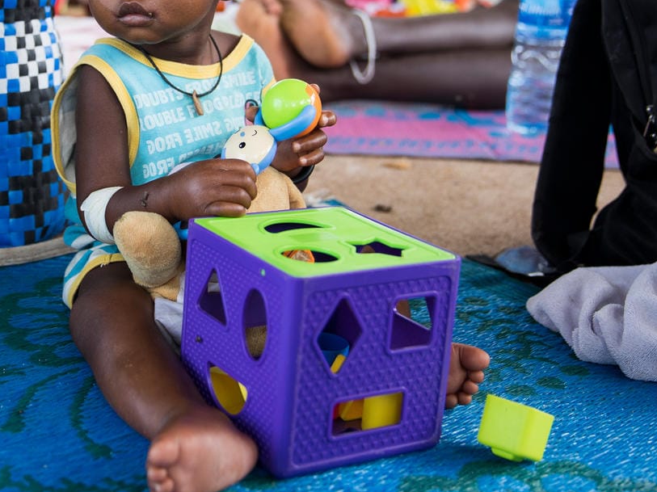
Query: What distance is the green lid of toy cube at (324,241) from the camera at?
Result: Depth: 101.3 centimeters.
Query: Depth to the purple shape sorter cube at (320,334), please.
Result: 102.6 centimeters, roughly.
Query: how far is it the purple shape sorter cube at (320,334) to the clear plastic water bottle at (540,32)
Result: Straight line: 120.3 centimeters.
